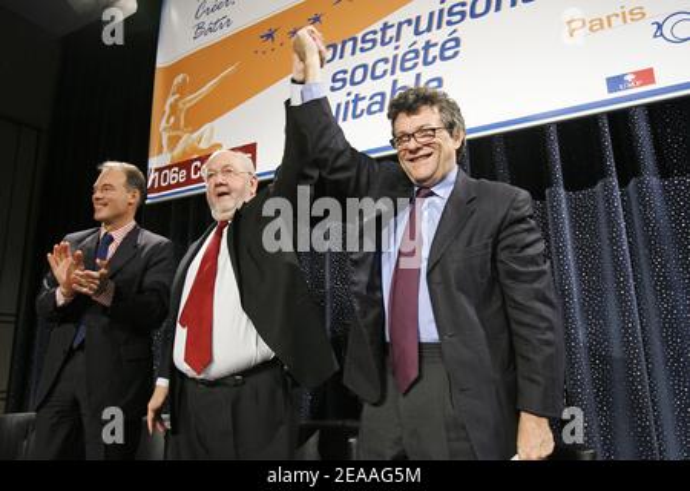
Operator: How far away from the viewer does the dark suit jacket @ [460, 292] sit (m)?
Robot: 2.28 metres
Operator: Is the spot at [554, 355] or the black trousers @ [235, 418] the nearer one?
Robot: The spot at [554, 355]
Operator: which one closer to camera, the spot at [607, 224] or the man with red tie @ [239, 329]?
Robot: The man with red tie @ [239, 329]
